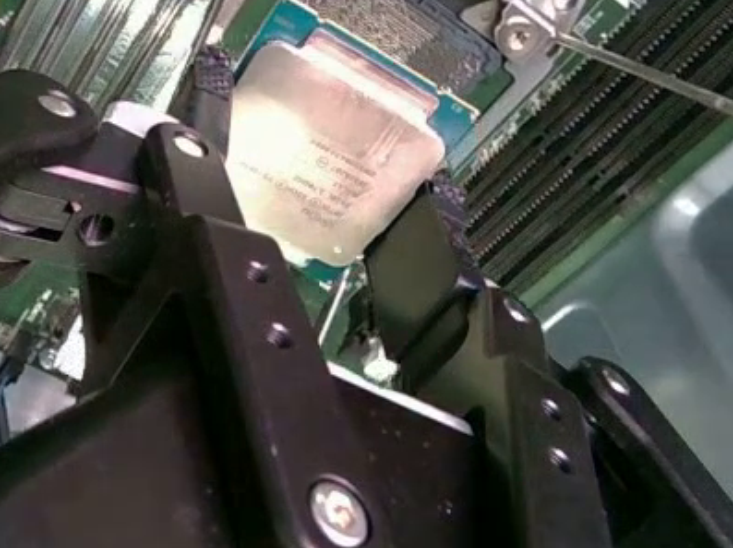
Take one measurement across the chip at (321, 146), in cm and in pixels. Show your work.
Real size ≈ 4.2 cm
Edges: (231, 93), (409, 198)
Size in the image = sqrt((409 - 231)^2 + (198 - 93)^2) = 207 px
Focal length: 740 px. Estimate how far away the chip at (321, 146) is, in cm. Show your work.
Depth = focal length * real size / size in the image = 740 * 4.2 / 207 = 15.0 cm
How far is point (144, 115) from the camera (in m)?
0.122
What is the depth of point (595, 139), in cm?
18.3
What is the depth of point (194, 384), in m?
0.076
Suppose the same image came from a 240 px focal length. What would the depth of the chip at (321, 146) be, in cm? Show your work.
Depth = focal length * real size / size in the image = 240 * 4.2 / 207 = 4.9 cm
